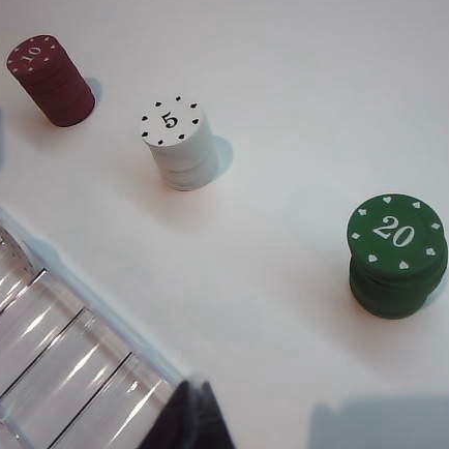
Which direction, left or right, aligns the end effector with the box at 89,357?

left

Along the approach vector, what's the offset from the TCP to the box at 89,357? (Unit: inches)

4.3

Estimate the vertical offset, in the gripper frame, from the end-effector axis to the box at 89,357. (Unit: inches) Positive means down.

4.9

